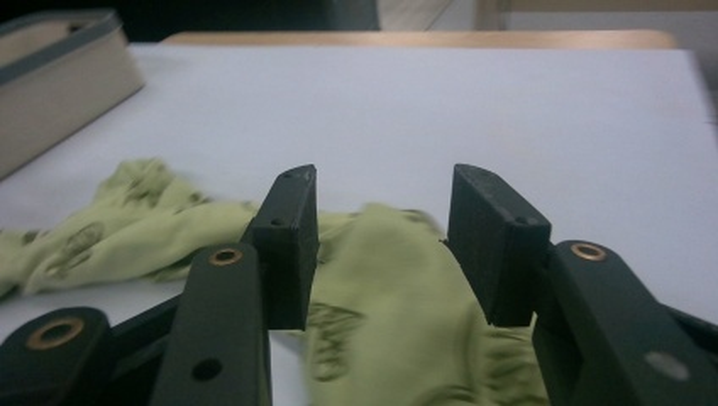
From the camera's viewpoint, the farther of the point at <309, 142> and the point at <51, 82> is the point at <51, 82>.
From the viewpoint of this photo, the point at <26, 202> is 33.8 cm away.
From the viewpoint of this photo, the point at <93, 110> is 44.0 cm away.
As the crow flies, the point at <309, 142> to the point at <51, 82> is 30.3 cm.
